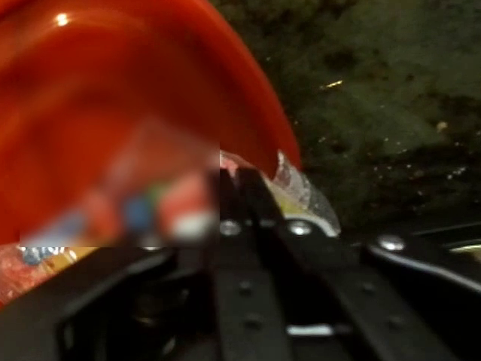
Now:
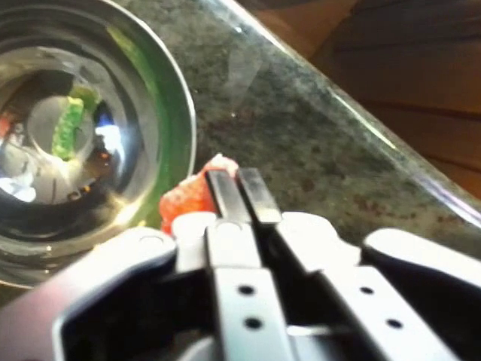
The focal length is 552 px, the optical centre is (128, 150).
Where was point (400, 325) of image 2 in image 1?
on the gripper
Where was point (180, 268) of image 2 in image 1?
moved
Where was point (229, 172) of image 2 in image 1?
moved
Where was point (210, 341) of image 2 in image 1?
on the gripper
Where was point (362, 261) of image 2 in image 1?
on the gripper
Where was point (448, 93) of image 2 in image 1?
out of view
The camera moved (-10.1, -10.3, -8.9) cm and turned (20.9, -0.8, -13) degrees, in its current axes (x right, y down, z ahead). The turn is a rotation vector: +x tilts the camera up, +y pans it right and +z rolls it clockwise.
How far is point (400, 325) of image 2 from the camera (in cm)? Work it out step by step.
Same point in image 1: it moves with the camera, so can't triangulate
Depth by eye ≈ 8.8 cm
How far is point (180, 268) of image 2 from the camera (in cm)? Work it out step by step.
Same point in image 1: it moved, so can't triangulate
Depth by eye ≈ 12.2 cm
